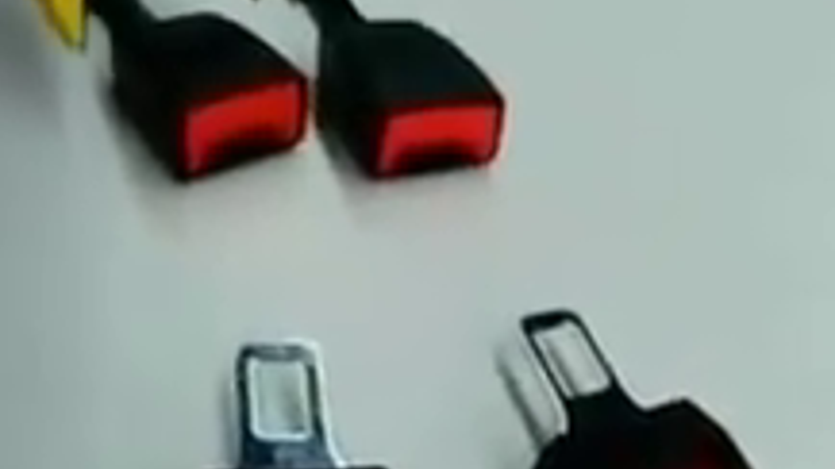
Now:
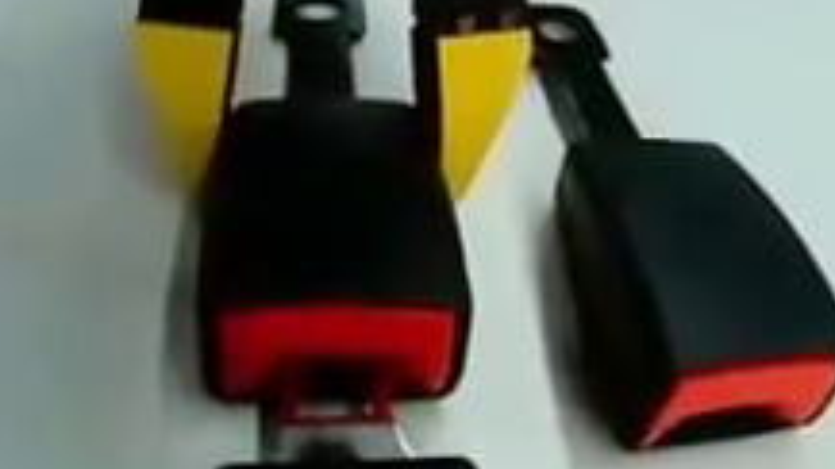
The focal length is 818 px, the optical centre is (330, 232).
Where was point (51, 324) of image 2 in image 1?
[9, 154]
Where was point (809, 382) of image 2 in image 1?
[475, 122]
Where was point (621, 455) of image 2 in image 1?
[373, 188]
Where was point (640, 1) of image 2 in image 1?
out of view
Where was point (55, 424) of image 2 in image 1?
[22, 200]
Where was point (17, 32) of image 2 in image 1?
out of view
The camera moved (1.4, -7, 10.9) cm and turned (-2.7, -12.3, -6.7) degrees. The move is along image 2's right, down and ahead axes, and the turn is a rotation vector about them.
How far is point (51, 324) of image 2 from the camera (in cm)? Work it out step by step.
In image 1: (9, 154)
Lens distortion: too large to triangulate
Depth: about 17.2 cm
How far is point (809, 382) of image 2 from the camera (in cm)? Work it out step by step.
In image 1: (475, 122)
Lens distortion: too large to triangulate
Depth: about 14.1 cm
